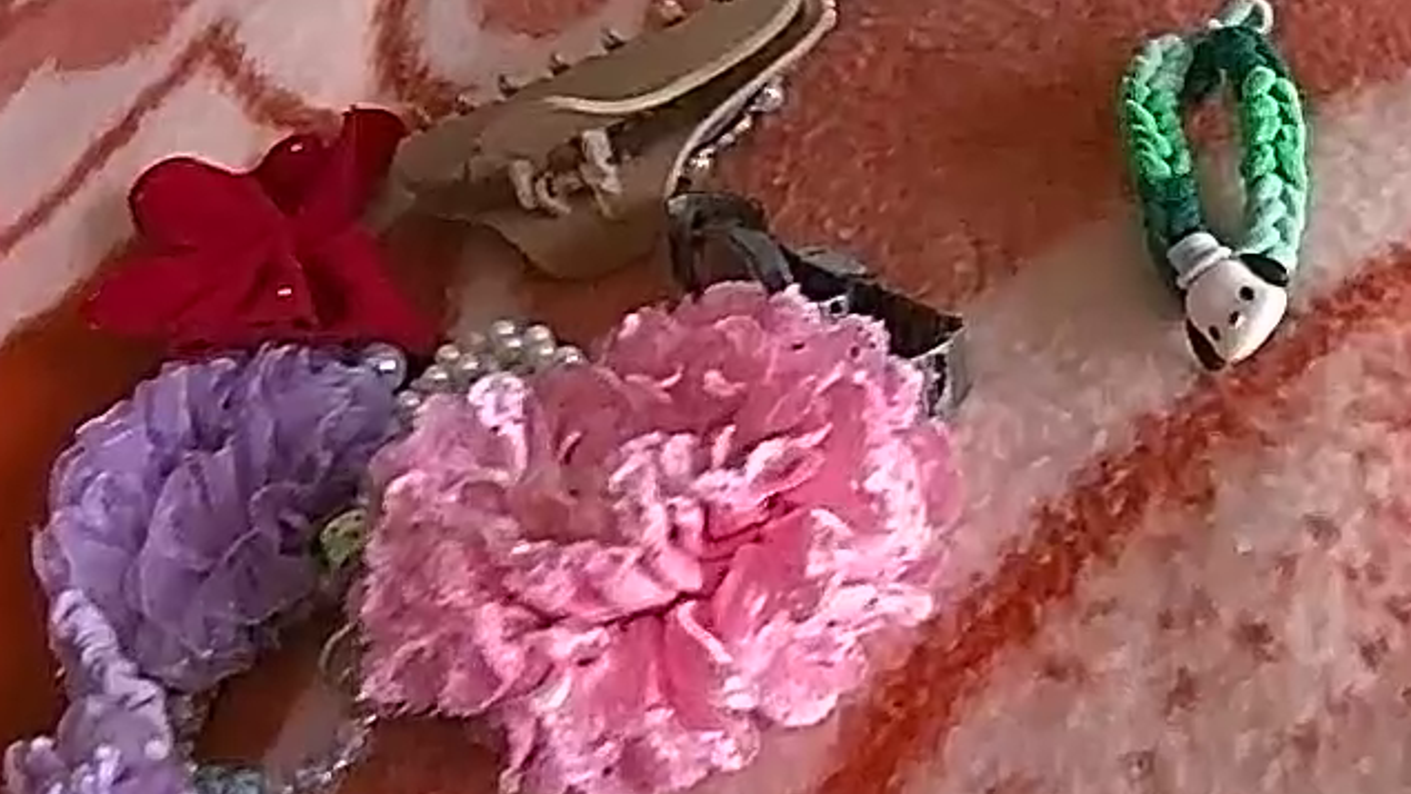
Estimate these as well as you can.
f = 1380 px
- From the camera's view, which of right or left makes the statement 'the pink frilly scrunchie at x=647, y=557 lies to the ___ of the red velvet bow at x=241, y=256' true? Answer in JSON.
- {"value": "right"}
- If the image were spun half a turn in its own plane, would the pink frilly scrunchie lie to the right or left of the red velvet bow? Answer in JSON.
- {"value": "left"}
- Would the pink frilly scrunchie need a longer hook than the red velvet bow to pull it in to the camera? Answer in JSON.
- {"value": "no"}
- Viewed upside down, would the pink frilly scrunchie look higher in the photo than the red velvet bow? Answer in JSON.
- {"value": "yes"}
